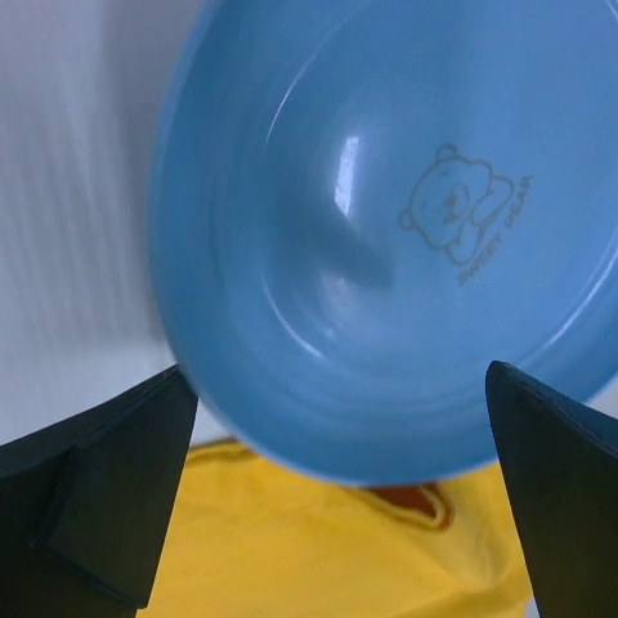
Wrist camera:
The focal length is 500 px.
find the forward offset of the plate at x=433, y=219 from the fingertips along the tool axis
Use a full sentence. For the fingertips to be even with the plate at x=433, y=219, the arm must advance 4.7 cm.
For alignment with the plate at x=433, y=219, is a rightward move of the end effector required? Yes
